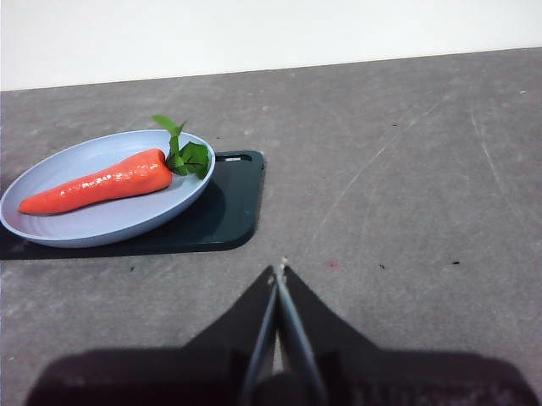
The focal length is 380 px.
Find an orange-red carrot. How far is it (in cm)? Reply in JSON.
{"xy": [141, 173], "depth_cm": 36.0}
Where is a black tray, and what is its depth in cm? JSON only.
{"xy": [218, 223], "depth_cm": 33.6}
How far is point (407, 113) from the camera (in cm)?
50.0
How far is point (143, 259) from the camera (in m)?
0.317
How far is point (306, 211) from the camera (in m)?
0.347
